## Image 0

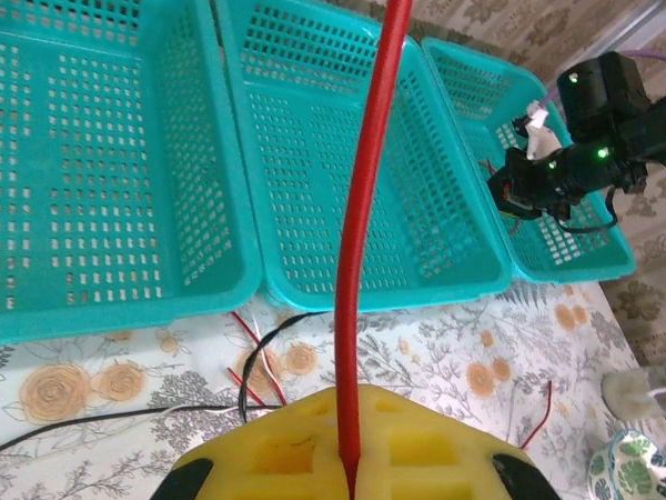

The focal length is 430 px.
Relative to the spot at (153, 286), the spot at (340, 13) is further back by 4.9 inches.
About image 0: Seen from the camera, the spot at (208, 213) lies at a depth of 13.4 inches.
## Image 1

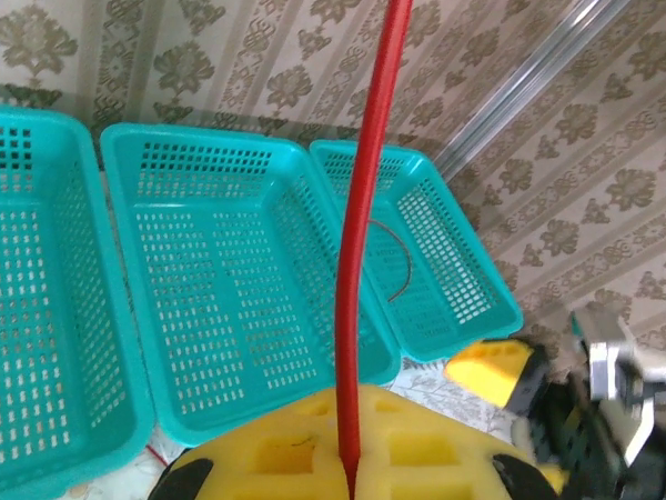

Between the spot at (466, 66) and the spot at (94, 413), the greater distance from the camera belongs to the spot at (466, 66).
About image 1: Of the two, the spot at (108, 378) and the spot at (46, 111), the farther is the spot at (46, 111).
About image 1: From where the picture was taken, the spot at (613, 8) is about 25.3 inches away.
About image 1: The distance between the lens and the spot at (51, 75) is 17.6 inches.
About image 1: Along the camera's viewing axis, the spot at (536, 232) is 30.7 inches out.
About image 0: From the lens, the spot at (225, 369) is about 14.3 inches away.
